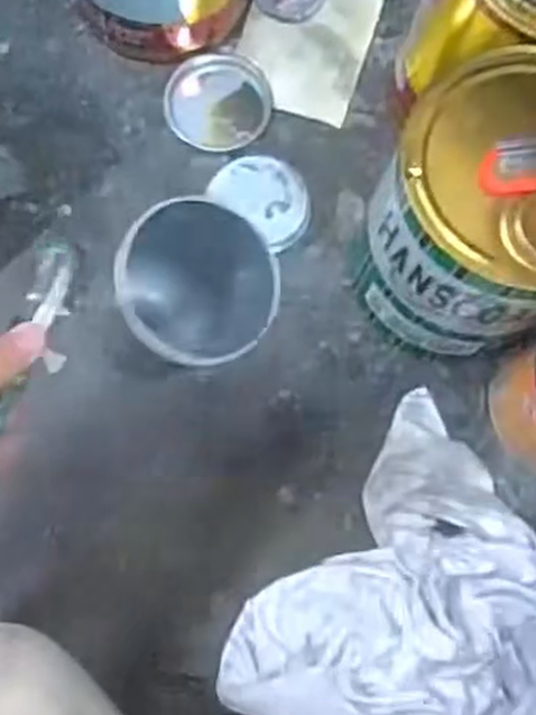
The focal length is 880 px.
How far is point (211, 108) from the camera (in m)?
0.789
